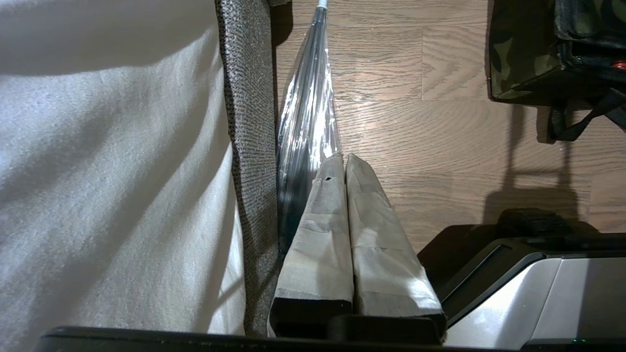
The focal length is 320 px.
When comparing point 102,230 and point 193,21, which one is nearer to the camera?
point 102,230

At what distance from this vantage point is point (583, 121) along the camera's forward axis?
51.4 cm

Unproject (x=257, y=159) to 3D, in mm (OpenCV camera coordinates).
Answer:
(-64, -25, 360)

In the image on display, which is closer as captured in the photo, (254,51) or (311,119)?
(254,51)

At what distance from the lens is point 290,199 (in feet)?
1.830

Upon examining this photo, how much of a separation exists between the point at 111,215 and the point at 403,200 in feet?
1.808

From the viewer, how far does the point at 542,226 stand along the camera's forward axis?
499 millimetres

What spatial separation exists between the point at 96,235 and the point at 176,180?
5.7cm

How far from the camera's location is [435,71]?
57.6 centimetres

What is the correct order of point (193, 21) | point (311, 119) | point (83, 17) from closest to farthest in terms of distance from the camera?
point (83, 17), point (193, 21), point (311, 119)

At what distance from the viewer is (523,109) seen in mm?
578

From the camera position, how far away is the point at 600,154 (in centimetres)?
58.6

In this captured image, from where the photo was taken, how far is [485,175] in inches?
23.72

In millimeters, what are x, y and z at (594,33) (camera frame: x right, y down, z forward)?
(348, -183, 391)

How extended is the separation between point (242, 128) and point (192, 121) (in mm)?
110

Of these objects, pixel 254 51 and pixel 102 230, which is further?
pixel 254 51

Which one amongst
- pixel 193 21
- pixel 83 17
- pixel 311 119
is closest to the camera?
pixel 83 17

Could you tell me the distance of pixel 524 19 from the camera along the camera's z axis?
470 millimetres

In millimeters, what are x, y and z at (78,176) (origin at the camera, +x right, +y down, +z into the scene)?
(-92, -2, 123)

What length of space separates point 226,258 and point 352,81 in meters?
0.442

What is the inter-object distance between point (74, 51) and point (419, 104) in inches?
21.87

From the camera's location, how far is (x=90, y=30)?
0.130 metres

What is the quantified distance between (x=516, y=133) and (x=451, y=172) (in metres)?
0.136
